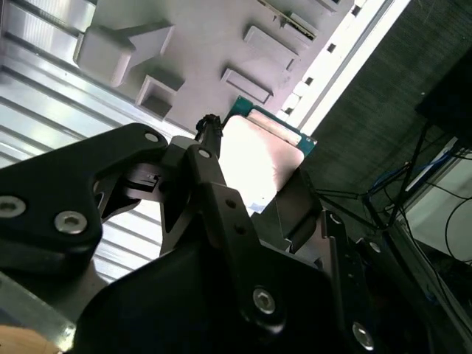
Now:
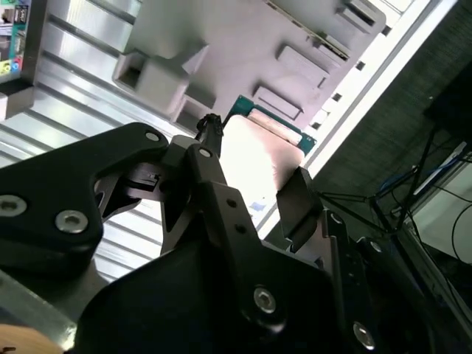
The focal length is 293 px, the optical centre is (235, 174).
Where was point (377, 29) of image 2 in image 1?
[344, 8]
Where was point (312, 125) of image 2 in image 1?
[285, 111]
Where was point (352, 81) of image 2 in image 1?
[322, 64]
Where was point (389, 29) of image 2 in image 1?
[359, 8]
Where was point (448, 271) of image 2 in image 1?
[441, 269]
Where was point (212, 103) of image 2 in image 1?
[179, 86]
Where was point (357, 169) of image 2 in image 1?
[349, 166]
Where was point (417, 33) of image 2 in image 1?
[387, 13]
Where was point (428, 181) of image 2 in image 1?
[420, 177]
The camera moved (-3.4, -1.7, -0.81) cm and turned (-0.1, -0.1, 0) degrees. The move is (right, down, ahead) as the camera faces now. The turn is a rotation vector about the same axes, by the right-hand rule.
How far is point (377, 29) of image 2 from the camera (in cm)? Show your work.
Match in image 1: (344, 8)
Lens distortion: small
Without the rotation = (344, 8) rotated by (0.1, 0.1, 0) degrees = (345, 7)
Parallax in x = 345 - 377 = -32 px
Pixels from centre = 345 - 235 = 110 px
Depth = (focal length * move right - pixels from centre * move ahead) / parallax = (293 * (-3.4) - 110 * (-0.81)) / (-32) = (-996.2 - (-89.1)) / (-32) = -907.1 / (-32) = 28.3 cm
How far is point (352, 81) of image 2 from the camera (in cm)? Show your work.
Match in image 1: (322, 64)
Lens distortion: small
Without the rotation = (322, 64) rotated by (0.1, 0.1, 0) degrees = (323, 63)
Parallax in x = 323 - 352 = -29 px
Pixels from centre = 323 - 235 = 88 px
Depth = (focal length * move right - pixels from centre * move ahead) / parallax = (293 * (-3.4) - 88 * (-0.81)) / (-29) = (-996.2 - (-71.28)) / (-29) = -924.92 / (-29) = 31.9 cm
